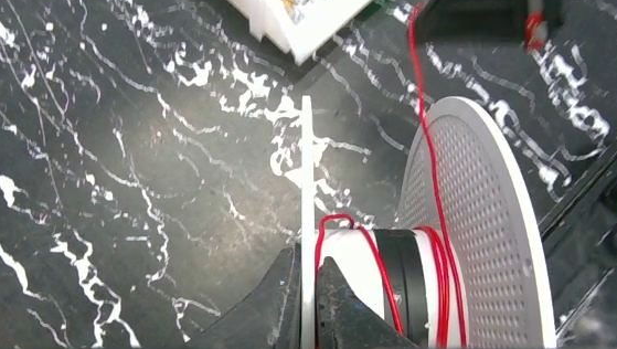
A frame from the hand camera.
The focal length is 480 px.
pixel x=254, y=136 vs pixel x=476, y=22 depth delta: 5 inches
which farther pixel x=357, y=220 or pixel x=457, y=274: pixel x=357, y=220
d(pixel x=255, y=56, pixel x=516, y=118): 10 inches
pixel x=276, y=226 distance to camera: 16 inches
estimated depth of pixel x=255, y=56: 18 inches
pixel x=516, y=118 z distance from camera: 18 inches
